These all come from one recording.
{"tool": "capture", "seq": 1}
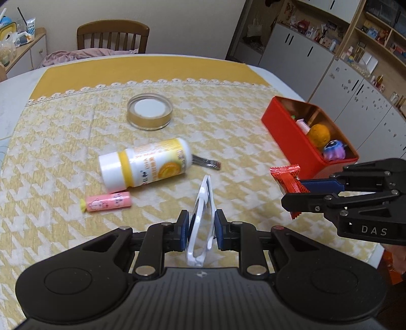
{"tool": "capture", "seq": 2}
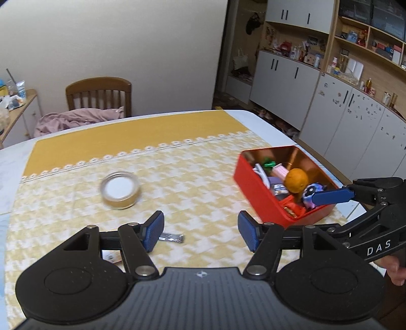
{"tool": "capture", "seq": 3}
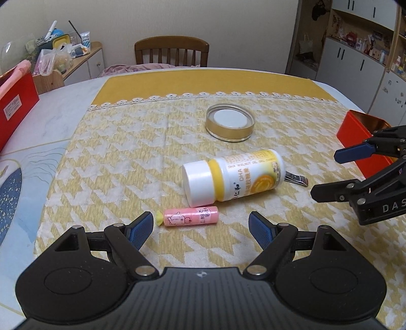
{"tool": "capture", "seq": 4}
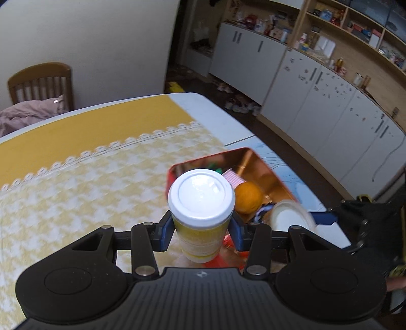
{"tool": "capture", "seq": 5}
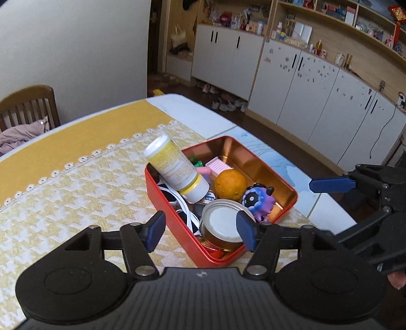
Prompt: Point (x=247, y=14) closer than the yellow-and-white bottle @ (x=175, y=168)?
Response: no

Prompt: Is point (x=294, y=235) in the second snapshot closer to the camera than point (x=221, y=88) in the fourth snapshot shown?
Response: yes

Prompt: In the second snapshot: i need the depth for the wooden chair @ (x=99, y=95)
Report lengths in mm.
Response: 978 millimeters

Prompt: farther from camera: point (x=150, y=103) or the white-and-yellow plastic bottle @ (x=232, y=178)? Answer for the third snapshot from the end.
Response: point (x=150, y=103)

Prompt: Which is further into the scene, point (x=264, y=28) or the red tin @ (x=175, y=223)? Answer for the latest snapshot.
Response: point (x=264, y=28)

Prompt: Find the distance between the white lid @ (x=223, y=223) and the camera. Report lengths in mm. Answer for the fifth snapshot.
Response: 246 millimeters

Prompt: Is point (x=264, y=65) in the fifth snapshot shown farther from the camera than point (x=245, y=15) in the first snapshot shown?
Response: no

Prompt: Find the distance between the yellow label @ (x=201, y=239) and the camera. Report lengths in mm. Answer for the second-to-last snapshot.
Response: 120 millimeters

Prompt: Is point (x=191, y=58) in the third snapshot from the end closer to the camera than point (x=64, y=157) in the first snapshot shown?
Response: no

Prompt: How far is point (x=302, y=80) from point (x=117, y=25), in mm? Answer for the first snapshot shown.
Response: 2046 millimeters

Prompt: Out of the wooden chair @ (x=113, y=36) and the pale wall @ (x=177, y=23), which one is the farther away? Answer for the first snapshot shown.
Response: the pale wall

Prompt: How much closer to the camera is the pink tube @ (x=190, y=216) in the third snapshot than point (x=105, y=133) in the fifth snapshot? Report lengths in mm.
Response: 244 millimeters

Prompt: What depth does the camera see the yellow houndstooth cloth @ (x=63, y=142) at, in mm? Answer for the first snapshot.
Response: 231 millimeters

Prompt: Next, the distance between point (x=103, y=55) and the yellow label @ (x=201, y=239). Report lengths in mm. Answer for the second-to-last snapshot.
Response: 1180 millimeters

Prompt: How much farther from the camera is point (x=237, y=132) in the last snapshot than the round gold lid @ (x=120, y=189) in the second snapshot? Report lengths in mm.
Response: 178 millimeters

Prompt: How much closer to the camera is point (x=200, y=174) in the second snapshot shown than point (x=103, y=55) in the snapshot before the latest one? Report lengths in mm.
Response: 454 millimeters

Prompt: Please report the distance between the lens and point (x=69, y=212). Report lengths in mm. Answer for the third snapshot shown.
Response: 180 millimeters

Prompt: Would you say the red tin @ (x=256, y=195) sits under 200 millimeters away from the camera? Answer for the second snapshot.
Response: no

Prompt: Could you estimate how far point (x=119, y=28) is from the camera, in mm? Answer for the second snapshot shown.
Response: 809 millimeters

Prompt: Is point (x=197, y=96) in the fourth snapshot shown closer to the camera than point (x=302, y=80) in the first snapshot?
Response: yes

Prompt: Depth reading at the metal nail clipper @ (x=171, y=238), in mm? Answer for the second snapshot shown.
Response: 280 millimeters

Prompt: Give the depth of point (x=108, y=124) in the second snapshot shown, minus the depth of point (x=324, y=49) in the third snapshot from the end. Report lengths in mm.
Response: -1244 millimeters

